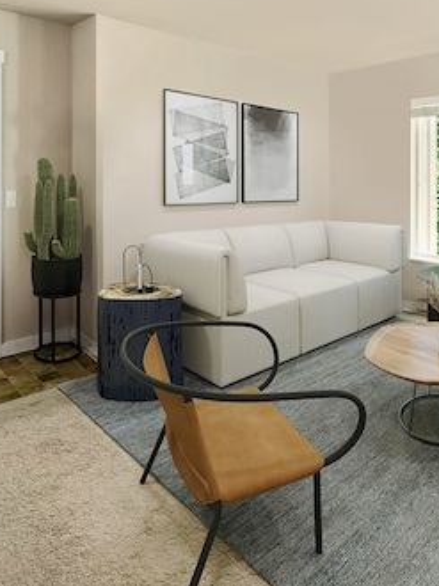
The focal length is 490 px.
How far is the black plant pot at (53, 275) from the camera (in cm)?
347.9
